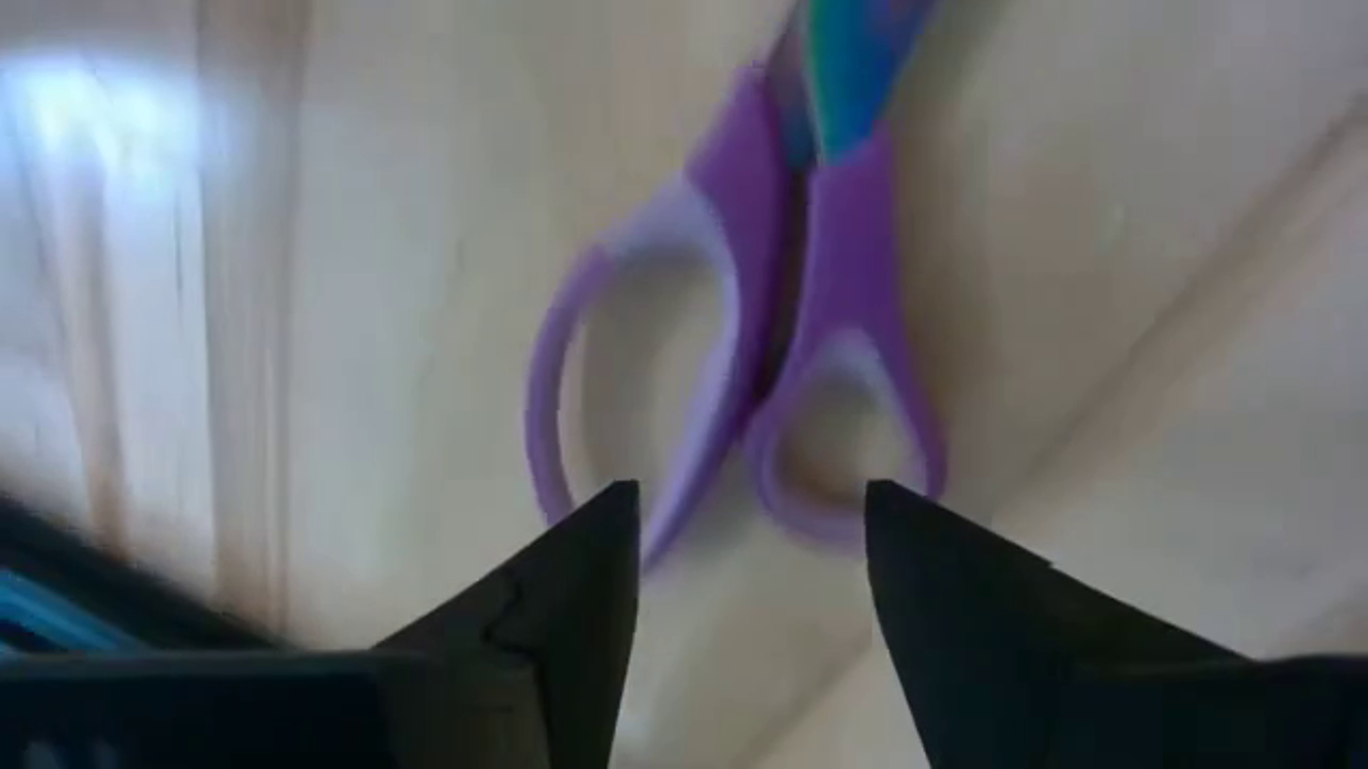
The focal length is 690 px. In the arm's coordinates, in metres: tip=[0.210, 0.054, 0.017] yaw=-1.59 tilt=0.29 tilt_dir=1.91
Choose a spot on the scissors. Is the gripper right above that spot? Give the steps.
Scissors: pixel (736, 366)
Spot straight below the gripper: (775, 449)
Offset right in the picture ≈ -0.007 m
Offset up in the picture ≈ 0.018 m
Picture right, in the arm's axes = (cos(yaw), sin(yaw)) = (cos(-1.59), sin(-1.59)) = (-0.019, -1.000)
Picture up, in the arm's axes = (-sin(yaw), cos(yaw)) = (1.000, -0.019)
Move = offset right × picture right + offset up × picture up = -0.007 × (-0.019, -1.000) + 0.018 × (1.000, -0.019) = (0.018, 0.007) m
Goal = tip + move = (0.210, 0.054) + (0.018, 0.007) = (0.228, 0.061) m
Length of the move = √(0.018² + 0.007²) = 0.019 m
Lined up (within 0.02 m)? 0.019 < 0.02, so yes
